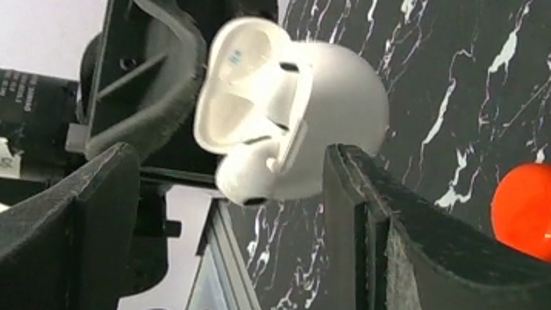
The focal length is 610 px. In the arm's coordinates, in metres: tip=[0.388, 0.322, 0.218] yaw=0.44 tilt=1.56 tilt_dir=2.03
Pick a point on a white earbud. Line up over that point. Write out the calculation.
White earbud: at (247, 176)
Going straight down, the gripper lands at: (293, 166)
Offset right in the image ≈ -0.013 m
Offset up in the image ≈ 0.003 m
Image right, in the arm's axes = (cos(yaw), sin(yaw)) = (cos(0.44), sin(0.44)) = (0.905, 0.426)
Image up, in the arm's axes = (-sin(yaw), cos(yaw)) = (-0.426, 0.905)
Move = offset right · image right + offset up · image up = -0.013 · (0.905, 0.426) + 0.003 · (-0.426, 0.905) = (-0.013, -0.003) m
Goal = tip + move = (0.388, 0.322) + (-0.013, -0.003) = (0.375, 0.319) m
Distance to move = √((-0.013)² + (-0.003)²) = 0.013 m
Lined up already (within 0.02 m)? 0.013 < 0.02, so yes
